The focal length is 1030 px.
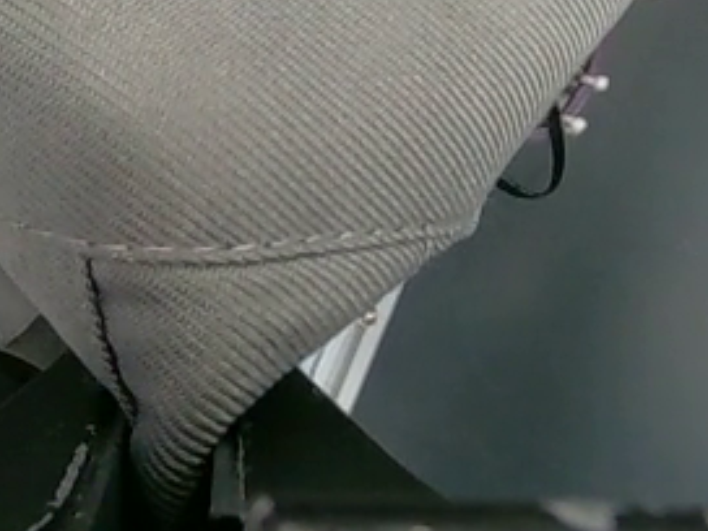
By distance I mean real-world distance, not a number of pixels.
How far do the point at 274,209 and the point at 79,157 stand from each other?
0.68 inches

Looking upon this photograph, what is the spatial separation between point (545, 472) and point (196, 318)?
1.724ft

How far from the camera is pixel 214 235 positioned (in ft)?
0.284

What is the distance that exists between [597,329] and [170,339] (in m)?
0.543

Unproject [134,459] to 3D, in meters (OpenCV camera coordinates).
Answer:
(-0.019, 0.017, 0.089)

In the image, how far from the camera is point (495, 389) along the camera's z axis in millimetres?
577

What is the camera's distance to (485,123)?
10.0 centimetres

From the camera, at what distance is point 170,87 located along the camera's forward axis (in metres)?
0.084

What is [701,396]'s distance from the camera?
0.643 meters

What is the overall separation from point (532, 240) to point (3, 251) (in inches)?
20.17

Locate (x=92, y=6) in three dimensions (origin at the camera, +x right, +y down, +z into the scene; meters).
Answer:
(-0.022, -0.021, 0.082)

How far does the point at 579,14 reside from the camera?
0.109 metres

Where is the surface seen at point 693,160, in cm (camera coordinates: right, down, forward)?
(20.6, -6.5, 64.9)

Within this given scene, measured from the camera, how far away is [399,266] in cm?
9.8

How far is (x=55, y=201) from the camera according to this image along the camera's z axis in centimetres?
8.7

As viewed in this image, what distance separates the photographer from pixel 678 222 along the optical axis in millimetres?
641

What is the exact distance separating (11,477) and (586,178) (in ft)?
1.839

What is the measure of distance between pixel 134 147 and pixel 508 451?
0.516m
